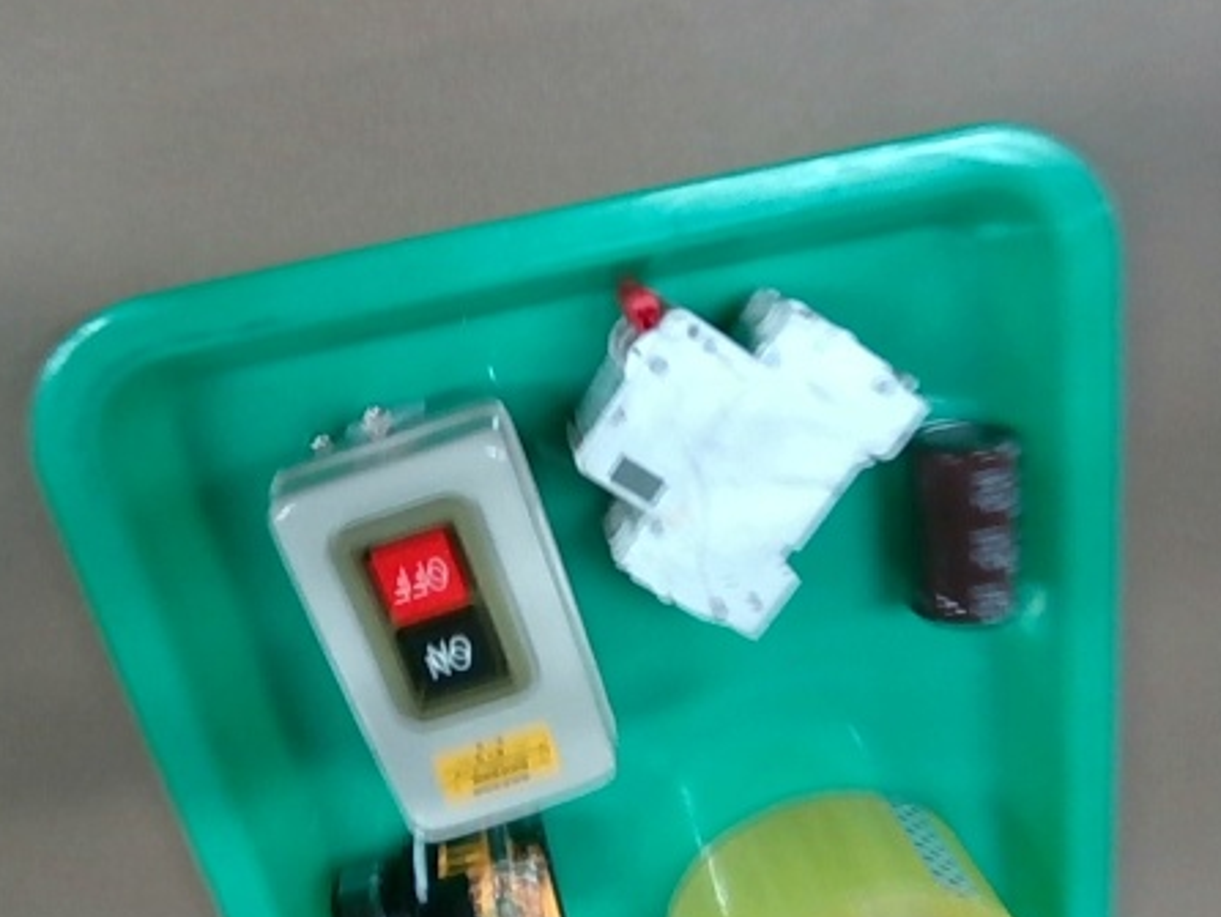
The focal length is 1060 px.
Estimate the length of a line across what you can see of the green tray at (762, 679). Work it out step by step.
Actual size ≈ 26.2 cm
Edge pixels: (174, 802), (1115, 607)
Size in the image = √((1115 − 174)² + (802 − 607)²) = 961 px
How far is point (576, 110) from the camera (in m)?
0.25
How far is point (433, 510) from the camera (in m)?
0.24
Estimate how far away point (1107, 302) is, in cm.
25.8
